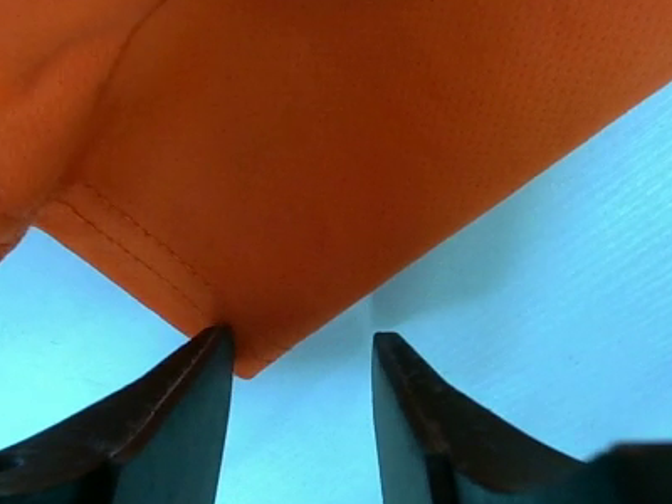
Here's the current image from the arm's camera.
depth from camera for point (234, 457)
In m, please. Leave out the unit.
0.184
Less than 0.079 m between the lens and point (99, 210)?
No.
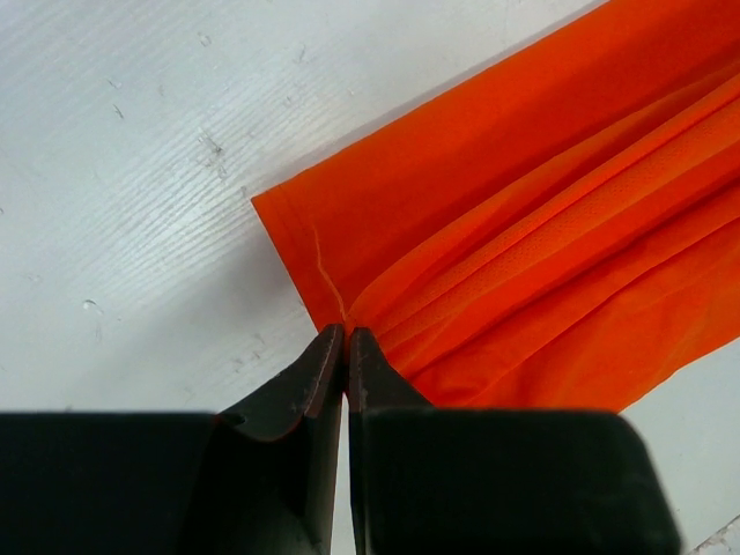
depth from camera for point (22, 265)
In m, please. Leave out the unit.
0.206
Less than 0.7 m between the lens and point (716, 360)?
Yes.
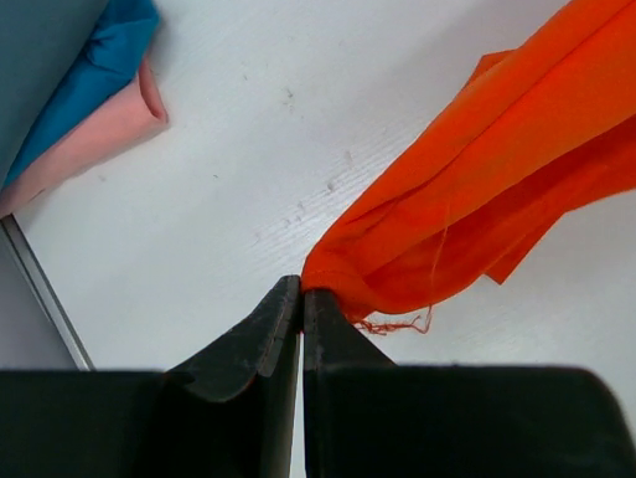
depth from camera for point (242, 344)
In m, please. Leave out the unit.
0.092
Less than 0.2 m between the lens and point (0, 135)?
No.
